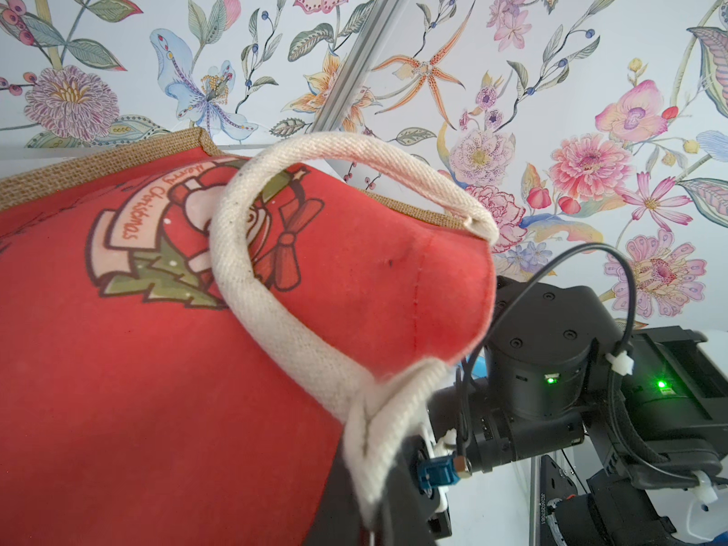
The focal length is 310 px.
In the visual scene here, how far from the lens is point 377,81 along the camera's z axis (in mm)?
666

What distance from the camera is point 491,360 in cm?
18.0

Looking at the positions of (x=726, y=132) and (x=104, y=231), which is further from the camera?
(x=726, y=132)

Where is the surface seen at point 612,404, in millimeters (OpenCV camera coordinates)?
(142, 70, 173)

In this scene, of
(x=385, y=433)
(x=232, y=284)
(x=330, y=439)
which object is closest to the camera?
(x=385, y=433)

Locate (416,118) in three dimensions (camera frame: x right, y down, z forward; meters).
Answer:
(0.113, -0.311, 0.653)

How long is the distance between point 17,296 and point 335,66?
0.681 m

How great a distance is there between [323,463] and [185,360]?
0.057 m

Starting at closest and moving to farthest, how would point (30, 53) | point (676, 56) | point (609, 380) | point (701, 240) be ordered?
point (609, 380), point (30, 53), point (676, 56), point (701, 240)

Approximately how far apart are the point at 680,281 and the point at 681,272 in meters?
0.015

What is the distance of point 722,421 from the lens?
0.173m

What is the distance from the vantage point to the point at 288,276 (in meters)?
0.129

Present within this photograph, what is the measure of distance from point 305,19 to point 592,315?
60.1cm

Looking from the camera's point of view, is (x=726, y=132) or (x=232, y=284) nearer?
(x=232, y=284)

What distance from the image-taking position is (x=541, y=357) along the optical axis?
0.158 m

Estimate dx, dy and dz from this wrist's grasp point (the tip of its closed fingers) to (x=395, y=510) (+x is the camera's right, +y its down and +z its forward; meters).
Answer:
(0.004, -0.003, -0.032)

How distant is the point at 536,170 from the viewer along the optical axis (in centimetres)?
57.8

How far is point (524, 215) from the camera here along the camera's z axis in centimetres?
61.2

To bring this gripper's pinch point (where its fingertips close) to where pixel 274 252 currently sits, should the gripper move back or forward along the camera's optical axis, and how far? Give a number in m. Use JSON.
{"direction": "forward", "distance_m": 0.040}

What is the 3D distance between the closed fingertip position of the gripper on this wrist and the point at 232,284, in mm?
74

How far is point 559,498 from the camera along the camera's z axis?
1.510ft

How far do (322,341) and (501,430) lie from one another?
0.529 ft

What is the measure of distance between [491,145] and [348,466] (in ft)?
2.134

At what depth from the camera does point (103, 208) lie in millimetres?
138

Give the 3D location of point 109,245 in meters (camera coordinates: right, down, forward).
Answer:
(-0.104, -0.011, 0.127)

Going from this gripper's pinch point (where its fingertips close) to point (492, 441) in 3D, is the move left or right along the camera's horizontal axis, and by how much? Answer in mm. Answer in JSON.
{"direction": "right", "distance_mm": 84}

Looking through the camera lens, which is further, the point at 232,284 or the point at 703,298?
the point at 703,298
